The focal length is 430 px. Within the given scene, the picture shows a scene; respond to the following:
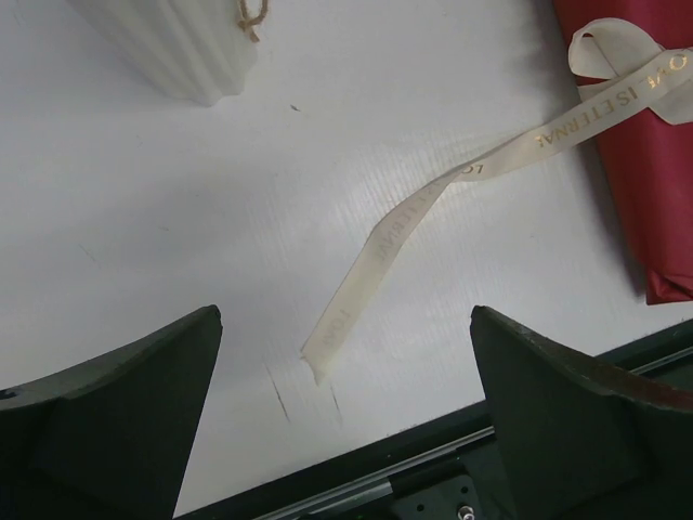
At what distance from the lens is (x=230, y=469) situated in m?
0.341

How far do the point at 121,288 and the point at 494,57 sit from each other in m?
0.331

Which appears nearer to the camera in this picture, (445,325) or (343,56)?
(343,56)

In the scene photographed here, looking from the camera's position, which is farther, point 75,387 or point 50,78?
point 50,78

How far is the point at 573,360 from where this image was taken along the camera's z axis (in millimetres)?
94

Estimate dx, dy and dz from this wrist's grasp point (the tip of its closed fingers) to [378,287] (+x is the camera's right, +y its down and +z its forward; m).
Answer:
(0.025, -0.001, 0.186)

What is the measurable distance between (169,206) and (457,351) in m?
0.252

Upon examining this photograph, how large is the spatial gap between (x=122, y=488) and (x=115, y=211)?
0.266 metres

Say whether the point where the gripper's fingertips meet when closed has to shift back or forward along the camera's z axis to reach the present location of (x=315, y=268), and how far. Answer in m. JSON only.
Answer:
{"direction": "forward", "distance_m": 0.179}

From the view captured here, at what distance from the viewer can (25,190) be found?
29.7 centimetres

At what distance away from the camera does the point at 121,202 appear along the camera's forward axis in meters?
0.305

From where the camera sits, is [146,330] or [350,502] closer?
[146,330]

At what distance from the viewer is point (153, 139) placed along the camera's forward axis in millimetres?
303

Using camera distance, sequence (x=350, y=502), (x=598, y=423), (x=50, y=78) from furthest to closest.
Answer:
1. (x=350, y=502)
2. (x=50, y=78)
3. (x=598, y=423)

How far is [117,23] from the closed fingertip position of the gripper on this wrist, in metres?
0.152

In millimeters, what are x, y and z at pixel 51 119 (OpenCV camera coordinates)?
(-208, -103, 294)

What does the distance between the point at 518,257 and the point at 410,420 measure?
0.162 m

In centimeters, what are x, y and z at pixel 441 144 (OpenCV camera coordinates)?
(7.1, -9.4, 32.7)

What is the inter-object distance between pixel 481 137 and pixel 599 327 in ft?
0.634

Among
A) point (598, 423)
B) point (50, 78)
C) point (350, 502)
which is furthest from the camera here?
point (350, 502)

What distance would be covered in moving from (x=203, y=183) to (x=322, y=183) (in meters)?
0.087

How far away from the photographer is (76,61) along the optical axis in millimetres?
291

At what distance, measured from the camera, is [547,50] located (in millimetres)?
328

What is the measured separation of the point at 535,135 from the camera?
0.334m

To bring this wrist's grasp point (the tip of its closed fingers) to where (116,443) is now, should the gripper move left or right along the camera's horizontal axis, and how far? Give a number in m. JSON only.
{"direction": "left", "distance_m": 0.044}

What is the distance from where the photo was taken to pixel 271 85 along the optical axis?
308 mm

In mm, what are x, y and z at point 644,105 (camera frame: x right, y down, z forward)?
(199, -108, 282)
